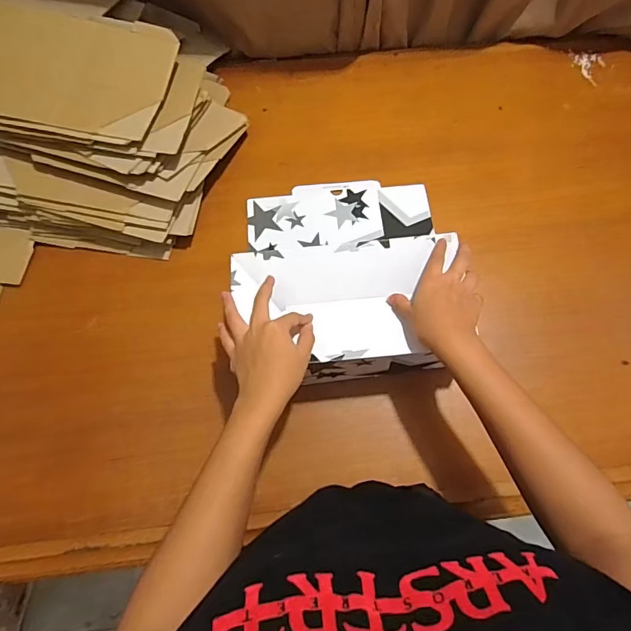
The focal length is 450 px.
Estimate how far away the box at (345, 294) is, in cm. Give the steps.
Endpoints: (230, 258), (454, 258)
Real size ≈ 30.0 cm
Size in the image = 454 - 230 = 224 px
Distance from the camera = focal length · real size / size in the image = 450 · 30.0 / 224 = 60.3 cm
